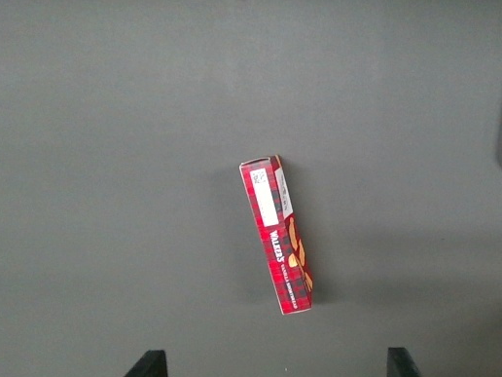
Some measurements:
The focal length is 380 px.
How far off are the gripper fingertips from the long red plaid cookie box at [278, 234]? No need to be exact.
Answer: 0.34 m
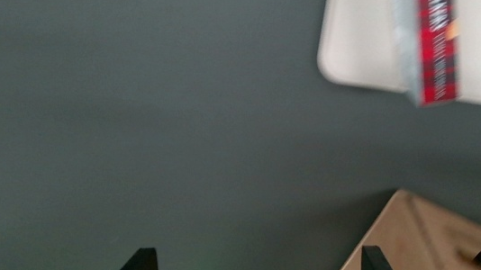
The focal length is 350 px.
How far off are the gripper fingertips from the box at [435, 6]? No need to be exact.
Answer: 0.30 m
